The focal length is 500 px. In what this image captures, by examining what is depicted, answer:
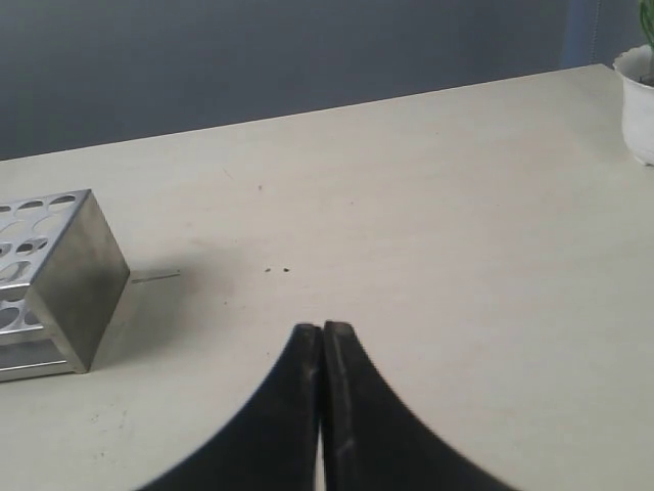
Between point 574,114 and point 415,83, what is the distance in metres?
0.38

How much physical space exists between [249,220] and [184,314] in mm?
123

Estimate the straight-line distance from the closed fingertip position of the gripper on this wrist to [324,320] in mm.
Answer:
244

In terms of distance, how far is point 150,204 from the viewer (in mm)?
535

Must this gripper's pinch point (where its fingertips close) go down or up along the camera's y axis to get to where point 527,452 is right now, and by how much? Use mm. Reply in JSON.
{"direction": "down", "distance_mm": 87}

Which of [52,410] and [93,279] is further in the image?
[93,279]

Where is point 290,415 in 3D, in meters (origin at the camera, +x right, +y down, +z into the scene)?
(-0.005, 0.029, 0.077)

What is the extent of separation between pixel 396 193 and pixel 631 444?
0.28m

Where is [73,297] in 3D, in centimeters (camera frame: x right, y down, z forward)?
(-17.5, 5.0, 35.2)

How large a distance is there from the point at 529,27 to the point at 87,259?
2.515 ft

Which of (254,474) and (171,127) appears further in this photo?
(171,127)

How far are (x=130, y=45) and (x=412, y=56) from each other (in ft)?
1.61

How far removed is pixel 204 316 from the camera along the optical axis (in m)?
0.38

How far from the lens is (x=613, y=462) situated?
0.835ft

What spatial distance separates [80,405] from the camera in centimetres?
33.5

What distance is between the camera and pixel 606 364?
30.1 cm

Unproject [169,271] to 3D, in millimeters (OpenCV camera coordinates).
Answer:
(-135, 41, 436)

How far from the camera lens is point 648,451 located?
0.26 metres

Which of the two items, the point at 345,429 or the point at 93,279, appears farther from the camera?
the point at 93,279

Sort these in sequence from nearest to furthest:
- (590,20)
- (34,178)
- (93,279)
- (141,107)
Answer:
(93,279) < (34,178) < (590,20) < (141,107)

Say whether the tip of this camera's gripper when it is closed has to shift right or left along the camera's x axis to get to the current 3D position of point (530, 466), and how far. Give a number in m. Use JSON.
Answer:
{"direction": "right", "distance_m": 0.105}

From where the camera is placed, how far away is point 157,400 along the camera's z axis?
32.8 cm

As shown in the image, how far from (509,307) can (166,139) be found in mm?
490

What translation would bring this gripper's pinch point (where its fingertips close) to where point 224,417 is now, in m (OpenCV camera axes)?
(-0.062, 0.087, 0.190)

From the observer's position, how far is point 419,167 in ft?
1.69

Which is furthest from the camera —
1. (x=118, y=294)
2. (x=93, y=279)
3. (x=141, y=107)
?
(x=141, y=107)

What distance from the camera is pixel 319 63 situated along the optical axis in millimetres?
881
